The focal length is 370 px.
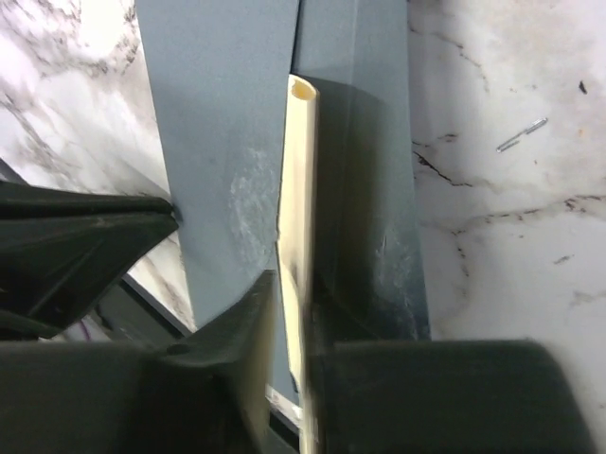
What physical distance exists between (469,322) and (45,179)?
382mm

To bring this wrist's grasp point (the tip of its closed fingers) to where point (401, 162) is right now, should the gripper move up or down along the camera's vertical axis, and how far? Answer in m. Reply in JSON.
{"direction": "up", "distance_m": 0.039}

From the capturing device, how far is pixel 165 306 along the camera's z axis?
28.6 cm

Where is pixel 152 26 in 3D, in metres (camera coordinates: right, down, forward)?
(-0.064, -0.086, 0.155)

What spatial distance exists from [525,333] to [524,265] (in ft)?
0.075

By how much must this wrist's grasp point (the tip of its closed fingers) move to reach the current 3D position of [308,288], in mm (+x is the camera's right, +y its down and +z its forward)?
(7, 0, -25)

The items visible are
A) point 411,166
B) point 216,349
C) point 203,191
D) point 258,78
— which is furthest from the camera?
point 203,191

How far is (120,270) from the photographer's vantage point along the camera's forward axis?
0.197 m

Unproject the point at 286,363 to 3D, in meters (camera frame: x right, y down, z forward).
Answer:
(-0.010, 0.072, 0.199)

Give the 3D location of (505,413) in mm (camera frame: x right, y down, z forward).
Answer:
(16, 15, 30)

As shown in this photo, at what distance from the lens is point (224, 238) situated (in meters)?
0.187

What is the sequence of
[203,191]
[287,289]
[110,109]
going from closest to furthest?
[287,289] < [203,191] < [110,109]

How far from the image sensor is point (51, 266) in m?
0.174

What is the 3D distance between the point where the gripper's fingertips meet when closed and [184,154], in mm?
82

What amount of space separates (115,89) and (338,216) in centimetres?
15.1

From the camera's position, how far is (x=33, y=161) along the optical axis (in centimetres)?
34.8

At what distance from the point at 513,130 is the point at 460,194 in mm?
22

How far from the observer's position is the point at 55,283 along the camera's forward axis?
17.8 centimetres

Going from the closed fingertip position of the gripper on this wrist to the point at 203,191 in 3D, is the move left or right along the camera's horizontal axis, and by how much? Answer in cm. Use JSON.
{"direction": "left", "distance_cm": 4.4}

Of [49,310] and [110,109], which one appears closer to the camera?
[49,310]

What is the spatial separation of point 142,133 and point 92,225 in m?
0.057

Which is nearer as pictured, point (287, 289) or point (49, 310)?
point (287, 289)

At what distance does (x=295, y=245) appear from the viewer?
134mm

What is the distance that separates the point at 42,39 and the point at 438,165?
25.6 centimetres

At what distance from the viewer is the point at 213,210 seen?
184mm

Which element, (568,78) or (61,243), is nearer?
(568,78)

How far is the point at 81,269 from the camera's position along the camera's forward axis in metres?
0.183
